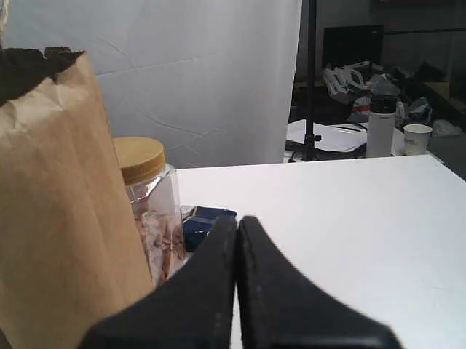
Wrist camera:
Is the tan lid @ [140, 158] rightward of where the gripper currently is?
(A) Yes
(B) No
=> B
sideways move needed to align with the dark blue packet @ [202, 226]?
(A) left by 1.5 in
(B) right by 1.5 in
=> A
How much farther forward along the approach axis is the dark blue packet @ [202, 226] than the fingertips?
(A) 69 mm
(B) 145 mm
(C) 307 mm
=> C
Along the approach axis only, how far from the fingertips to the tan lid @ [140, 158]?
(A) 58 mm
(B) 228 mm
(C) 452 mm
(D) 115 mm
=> B
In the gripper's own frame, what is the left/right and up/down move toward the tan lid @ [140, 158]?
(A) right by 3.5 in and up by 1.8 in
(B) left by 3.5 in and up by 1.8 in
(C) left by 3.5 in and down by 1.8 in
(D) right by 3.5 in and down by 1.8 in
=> C
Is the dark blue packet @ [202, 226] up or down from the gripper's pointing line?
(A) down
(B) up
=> A
